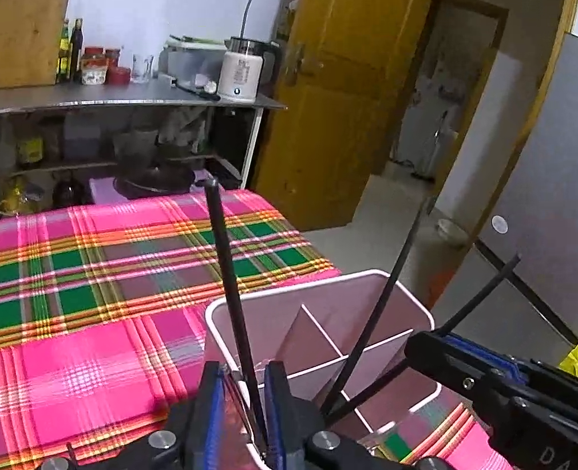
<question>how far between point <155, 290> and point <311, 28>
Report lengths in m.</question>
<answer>Roughly 1.32 m.</answer>
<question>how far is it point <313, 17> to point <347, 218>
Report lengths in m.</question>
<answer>Roughly 1.28 m.</answer>
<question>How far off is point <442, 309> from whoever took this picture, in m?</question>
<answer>Roughly 1.16 m.</answer>
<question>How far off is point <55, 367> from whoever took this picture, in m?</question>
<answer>Roughly 0.24 m.</answer>
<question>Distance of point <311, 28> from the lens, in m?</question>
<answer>Roughly 1.28 m.</answer>
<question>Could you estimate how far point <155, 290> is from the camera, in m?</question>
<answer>Roughly 0.36 m.</answer>
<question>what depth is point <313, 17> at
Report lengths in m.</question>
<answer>Roughly 1.25 m.</answer>
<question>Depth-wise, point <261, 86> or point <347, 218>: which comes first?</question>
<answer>Point <261, 86>.</answer>
